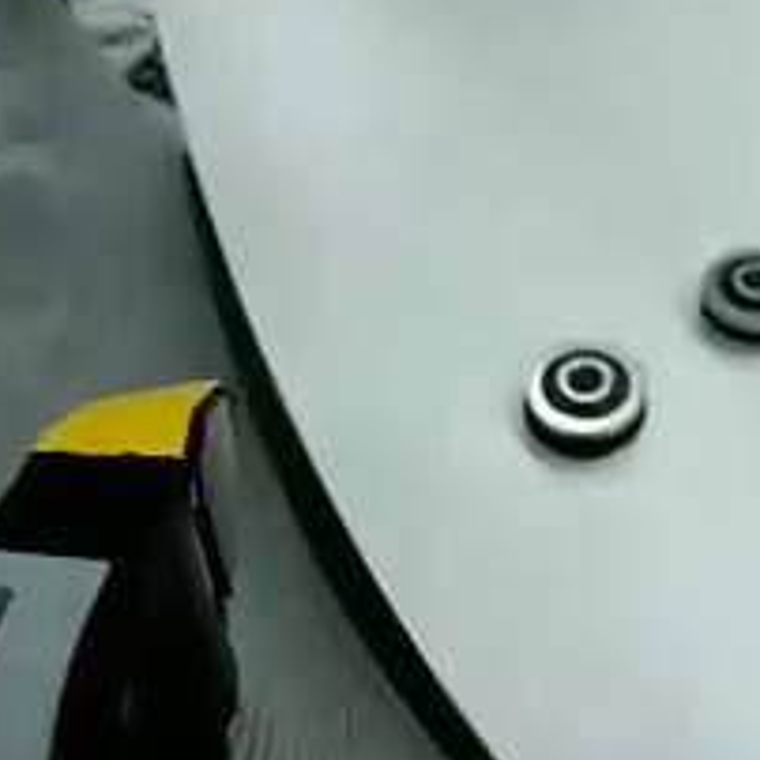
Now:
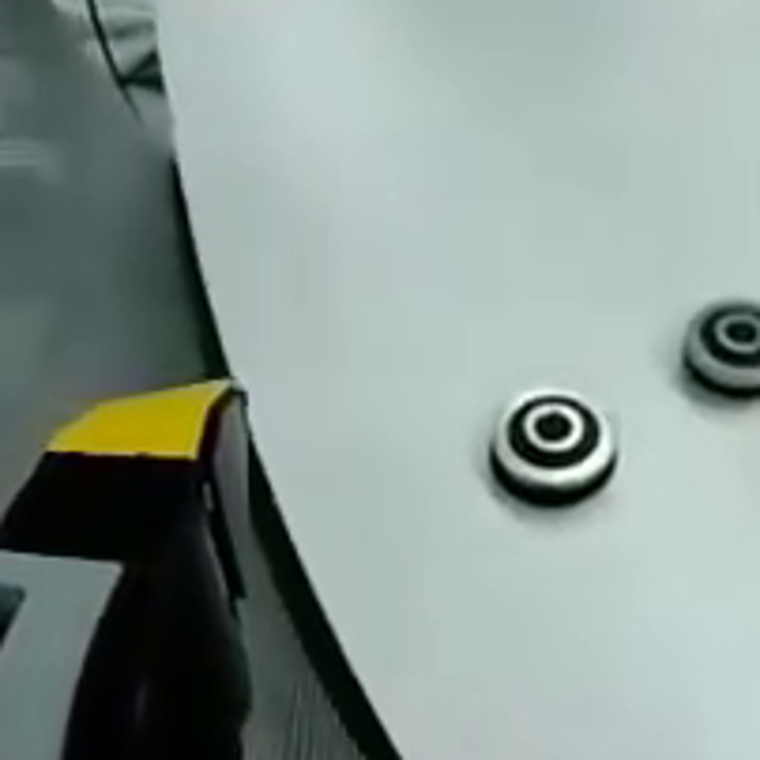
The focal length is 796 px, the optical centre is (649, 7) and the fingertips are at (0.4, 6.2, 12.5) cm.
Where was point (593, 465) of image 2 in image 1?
[624, 415]
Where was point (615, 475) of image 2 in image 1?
[644, 426]
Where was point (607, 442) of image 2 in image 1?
[637, 392]
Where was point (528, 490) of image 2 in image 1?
[562, 442]
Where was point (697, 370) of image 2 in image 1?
[716, 318]
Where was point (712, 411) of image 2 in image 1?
[733, 358]
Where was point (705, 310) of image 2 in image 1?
[720, 260]
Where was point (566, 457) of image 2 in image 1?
[597, 408]
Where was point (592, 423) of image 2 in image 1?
[622, 374]
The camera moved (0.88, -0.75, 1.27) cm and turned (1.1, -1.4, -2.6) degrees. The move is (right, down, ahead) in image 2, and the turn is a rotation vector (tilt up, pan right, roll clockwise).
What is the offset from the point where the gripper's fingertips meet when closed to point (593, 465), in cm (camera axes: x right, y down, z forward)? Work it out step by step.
Same point in image 1: (624, 415)
Lens distortion: too large to triangulate
Estimated depth ≈ 22.5 cm
Right of the camera ≈ -1.8 cm
Down from the camera ≈ 14.7 cm
Offset = (right, down, depth) - fingertips = (-1.8, 14.7, 22.5) - (0.4, 6.2, 12.5) = (-2.2, 8.5, 10.0) cm
Between the fingers? no
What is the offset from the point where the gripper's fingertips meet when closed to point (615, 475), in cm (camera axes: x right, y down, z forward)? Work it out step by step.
Same point in image 1: (644, 426)
Lens distortion: too large to triangulate
Estimated depth ≈ 23.8 cm
Right of the camera ≈ -1.2 cm
Down from the camera ≈ 16.0 cm
Offset = (right, down, depth) - fingertips = (-1.2, 16.0, 23.8) - (0.4, 6.2, 12.5) = (-1.6, 9.8, 11.3) cm
Between the fingers? no
